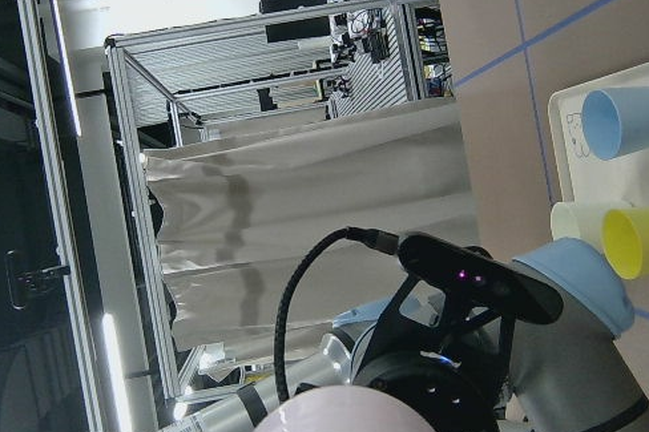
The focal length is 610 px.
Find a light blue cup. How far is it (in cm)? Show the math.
Position in the image: (624, 118)
Opposite edges: (626, 88), (641, 148)
Span in pixels = √((641 − 626)² + (148 − 88)²) = 62 px
True span ≈ 6.4 cm
Depth = focal length × true span ÷ span in pixels = 610 × 6.4 ÷ 62 = 63.0 cm
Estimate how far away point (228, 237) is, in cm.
198.2
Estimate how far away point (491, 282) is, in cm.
34.0
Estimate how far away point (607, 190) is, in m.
0.821
